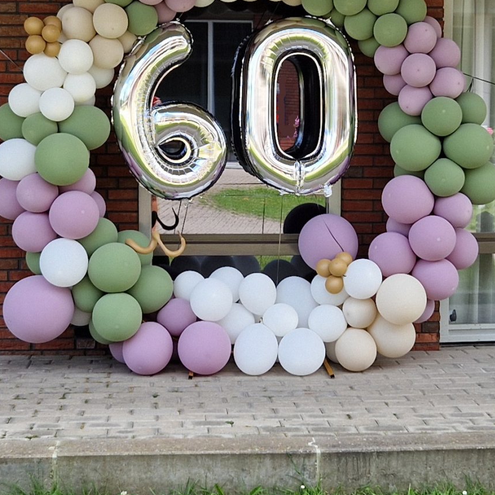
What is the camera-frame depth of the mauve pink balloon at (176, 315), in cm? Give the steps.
Opposite edges: (163, 326), (189, 301)
Real size parallel to the image plane ≈ 20.4 cm
Apparent size = √((189 - 163)² + (326 - 301)²) = 36 px
Focal length ≈ 970 px
Distance = focal length · real size / apparent size = 970 · 20.4 / 36 = 549.7 cm
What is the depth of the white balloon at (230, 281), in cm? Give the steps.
Opposite edges: (212, 272), (238, 300)
Real size parallel to the image plane ≈ 22.6 cm
Apparent size = √((238 - 212)² + (300 - 272)²) = 38 px
Distance = focal length · real size / apparent size = 970 · 22.6 / 38 = 576.9 cm
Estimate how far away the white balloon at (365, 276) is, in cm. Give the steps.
Opposite edges: (363, 258), (363, 299)
Real size parallel to the image plane ≈ 23.0 cm
Apparent size = 299 - 258 = 41 px
Distance = focal length · real size / apparent size = 970 · 23.0 / 41 = 544.1 cm
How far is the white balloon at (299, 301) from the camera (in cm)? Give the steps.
Opposite edges: (300, 277), (300, 327)
Real size parallel to the image plane ≈ 29.1 cm
Apparent size = 327 - 277 = 50 px
Distance = focal length · real size / apparent size = 970 · 29.1 / 50 = 564.5 cm
